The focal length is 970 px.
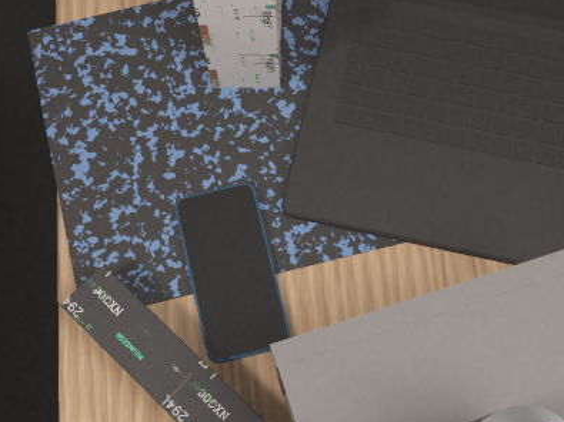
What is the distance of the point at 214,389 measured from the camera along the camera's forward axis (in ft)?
2.407

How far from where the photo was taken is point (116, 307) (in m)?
0.753

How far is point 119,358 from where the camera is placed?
0.742m

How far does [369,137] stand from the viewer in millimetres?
814

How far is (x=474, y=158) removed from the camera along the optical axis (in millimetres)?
807

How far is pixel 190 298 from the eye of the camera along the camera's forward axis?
0.793 metres

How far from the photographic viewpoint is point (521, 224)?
79.0 centimetres

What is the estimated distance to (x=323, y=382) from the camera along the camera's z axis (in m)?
0.577
